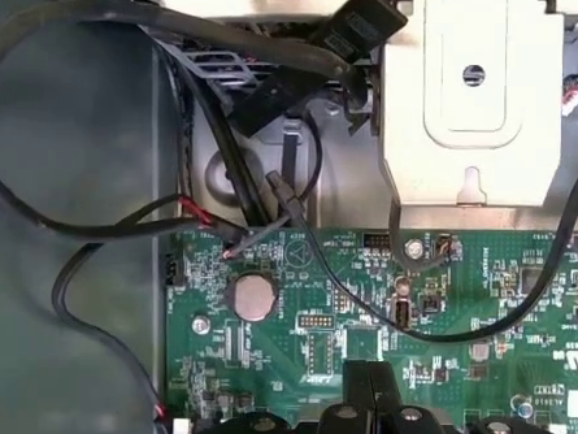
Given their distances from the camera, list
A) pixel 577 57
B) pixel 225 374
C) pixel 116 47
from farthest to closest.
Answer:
1. pixel 225 374
2. pixel 116 47
3. pixel 577 57

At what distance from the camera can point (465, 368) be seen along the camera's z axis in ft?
0.71

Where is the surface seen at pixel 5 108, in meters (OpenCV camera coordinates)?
(-0.074, -0.028, 0.140)

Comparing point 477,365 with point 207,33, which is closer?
point 207,33

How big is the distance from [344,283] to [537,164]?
108mm

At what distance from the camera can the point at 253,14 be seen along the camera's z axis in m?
0.15

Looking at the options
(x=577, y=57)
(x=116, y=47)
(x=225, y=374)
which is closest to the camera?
(x=577, y=57)

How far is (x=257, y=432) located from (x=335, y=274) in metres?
0.13

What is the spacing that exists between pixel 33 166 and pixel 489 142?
0.422 feet

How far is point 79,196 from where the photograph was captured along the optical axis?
17.4 centimetres

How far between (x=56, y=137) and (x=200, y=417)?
0.13 m

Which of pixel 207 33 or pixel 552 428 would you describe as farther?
pixel 552 428

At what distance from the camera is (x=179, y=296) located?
0.24 meters

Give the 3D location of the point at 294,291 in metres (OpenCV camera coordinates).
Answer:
(0.003, 0.034, 0.228)

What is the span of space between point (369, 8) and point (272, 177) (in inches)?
2.81

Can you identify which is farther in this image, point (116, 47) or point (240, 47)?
point (116, 47)

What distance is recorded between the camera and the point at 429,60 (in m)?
0.14

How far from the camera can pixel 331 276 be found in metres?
0.22

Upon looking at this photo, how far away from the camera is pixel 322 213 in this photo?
0.24 metres

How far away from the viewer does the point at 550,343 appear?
21.2 centimetres

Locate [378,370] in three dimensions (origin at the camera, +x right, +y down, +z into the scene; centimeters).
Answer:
(2.5, 4.3, 13.9)

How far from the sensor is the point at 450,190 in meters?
0.14

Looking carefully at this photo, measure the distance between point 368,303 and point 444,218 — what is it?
2.00 inches
